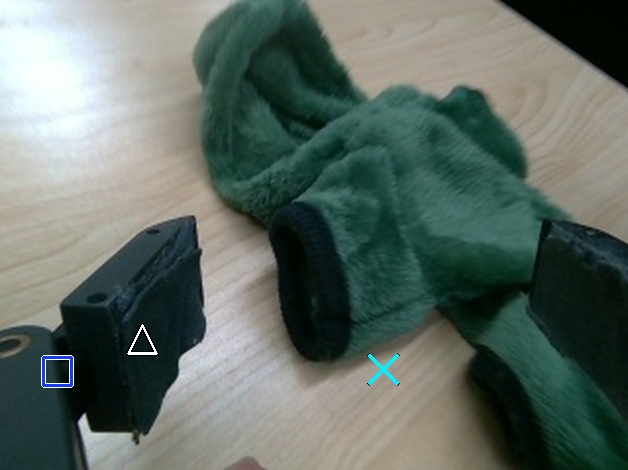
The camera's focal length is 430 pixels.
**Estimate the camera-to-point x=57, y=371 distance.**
2.3 inches

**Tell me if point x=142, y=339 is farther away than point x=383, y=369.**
Nope

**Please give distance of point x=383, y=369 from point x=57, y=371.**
4.7 inches

